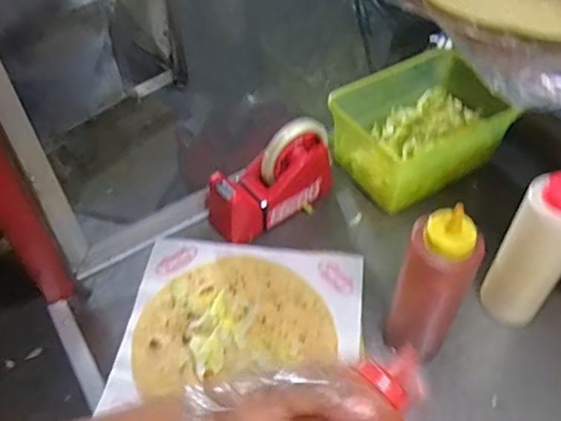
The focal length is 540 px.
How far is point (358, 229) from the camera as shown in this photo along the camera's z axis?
0.673m

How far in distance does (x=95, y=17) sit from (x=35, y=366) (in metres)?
1.173

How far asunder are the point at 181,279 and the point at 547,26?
0.443 meters

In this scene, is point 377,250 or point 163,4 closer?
point 377,250

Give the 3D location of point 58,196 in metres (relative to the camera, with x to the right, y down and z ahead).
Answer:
(-0.228, -0.015, 0.557)

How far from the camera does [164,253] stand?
2.146ft

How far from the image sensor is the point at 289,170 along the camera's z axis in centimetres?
65.2

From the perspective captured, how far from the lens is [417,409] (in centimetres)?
53.7

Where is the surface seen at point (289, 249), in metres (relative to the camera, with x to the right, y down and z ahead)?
(0.010, 0.048, 0.665)

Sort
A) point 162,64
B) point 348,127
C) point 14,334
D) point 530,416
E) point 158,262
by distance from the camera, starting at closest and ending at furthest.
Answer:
1. point 530,416
2. point 158,262
3. point 348,127
4. point 14,334
5. point 162,64

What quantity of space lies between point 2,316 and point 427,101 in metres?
1.608

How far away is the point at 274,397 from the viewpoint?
333 millimetres

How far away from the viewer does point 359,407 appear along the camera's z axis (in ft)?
1.038

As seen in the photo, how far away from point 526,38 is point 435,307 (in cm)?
24.1

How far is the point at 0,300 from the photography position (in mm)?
1809

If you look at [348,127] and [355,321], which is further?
[348,127]

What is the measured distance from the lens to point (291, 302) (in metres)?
0.607

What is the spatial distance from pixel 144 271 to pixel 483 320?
39.1cm

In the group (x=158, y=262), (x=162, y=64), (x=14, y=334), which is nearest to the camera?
(x=158, y=262)

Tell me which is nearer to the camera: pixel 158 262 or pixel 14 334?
pixel 158 262

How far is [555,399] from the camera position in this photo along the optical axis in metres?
0.541

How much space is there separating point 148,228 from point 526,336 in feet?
1.484

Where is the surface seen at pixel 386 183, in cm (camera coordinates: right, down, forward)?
(13.3, -3.4, 67.4)
